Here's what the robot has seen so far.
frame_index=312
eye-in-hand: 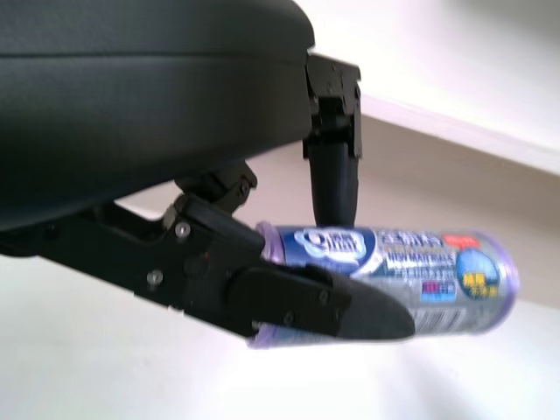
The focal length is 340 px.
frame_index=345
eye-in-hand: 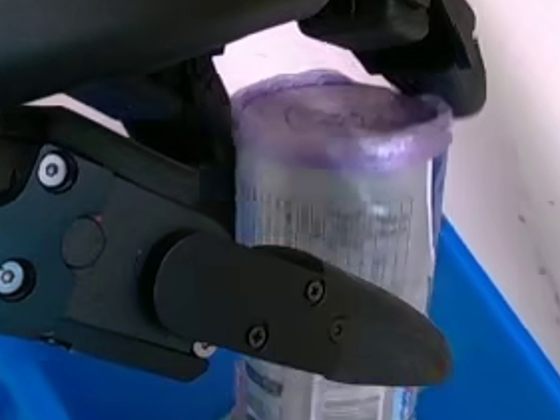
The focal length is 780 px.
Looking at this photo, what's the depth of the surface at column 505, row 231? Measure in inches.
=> about 14.9 in
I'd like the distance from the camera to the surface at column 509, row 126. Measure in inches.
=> about 16.0 in
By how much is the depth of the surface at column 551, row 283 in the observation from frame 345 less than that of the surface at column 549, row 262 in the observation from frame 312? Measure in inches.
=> 6.5 in
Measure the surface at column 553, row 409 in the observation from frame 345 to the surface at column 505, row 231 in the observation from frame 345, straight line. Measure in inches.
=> about 4.9 in
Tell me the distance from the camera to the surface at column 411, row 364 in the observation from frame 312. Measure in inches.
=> about 14.5 in
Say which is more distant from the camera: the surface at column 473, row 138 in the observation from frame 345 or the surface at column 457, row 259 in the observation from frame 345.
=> the surface at column 473, row 138 in the observation from frame 345
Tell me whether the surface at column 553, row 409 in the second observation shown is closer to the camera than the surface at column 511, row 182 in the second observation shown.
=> yes
